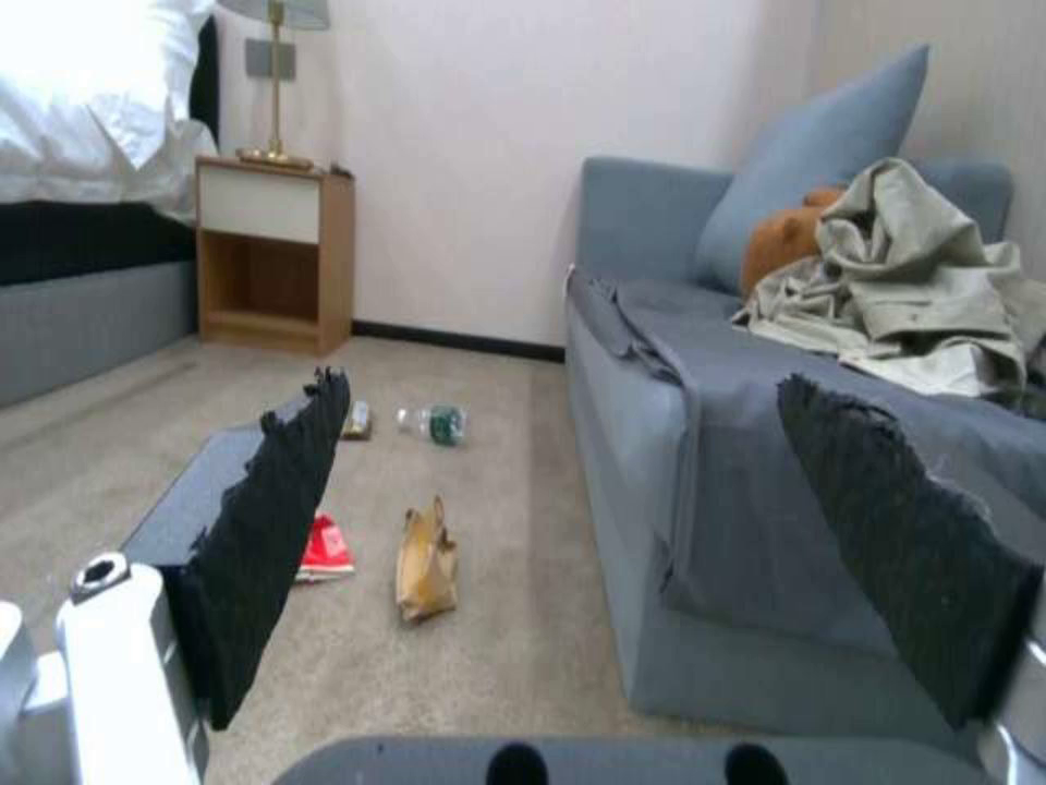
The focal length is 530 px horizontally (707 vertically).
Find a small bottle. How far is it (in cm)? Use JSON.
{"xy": [441, 423], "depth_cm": 123.0}
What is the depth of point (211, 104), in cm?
189.1
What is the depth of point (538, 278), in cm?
201.8
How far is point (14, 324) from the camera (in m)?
1.117
